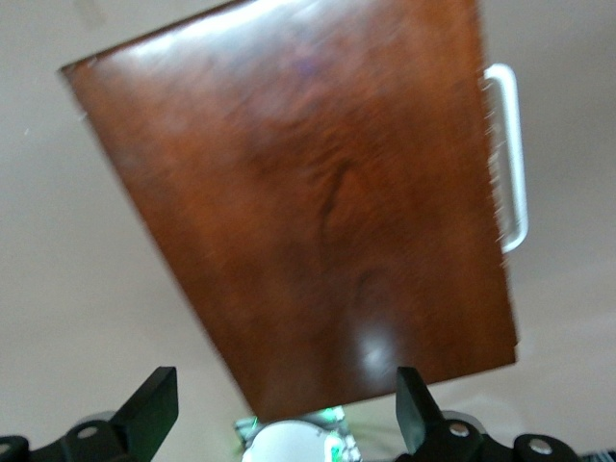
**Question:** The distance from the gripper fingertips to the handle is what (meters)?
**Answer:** 0.288 metres

